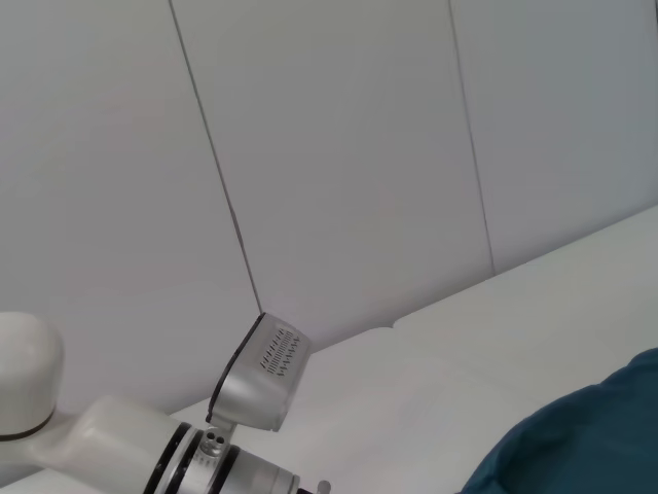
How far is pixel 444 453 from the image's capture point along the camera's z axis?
604 mm

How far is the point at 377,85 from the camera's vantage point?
2.836 feet

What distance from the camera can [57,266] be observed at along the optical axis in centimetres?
73.6

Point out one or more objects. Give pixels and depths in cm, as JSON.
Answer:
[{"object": "panelled wall", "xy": [339, 153], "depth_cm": 86.1}, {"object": "shirt", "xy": [586, 443], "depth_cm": 56.3}]

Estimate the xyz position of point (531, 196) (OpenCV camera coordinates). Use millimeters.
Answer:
(324, -88, 1036)

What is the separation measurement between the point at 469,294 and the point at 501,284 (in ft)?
0.182

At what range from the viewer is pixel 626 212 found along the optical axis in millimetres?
1142

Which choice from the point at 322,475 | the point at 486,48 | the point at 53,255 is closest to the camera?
the point at 322,475

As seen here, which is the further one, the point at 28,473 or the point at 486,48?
the point at 486,48

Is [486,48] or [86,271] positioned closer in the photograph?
[86,271]

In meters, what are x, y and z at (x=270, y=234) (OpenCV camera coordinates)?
(-0.087, -0.020, 0.842)

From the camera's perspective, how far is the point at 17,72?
2.218 ft

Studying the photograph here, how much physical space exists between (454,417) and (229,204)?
38.4 cm

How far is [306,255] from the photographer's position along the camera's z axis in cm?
87.3

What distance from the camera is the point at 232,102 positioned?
2.564ft

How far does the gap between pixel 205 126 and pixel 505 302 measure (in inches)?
19.25

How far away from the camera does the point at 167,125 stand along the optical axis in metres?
0.753

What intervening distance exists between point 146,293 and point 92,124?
0.215 metres
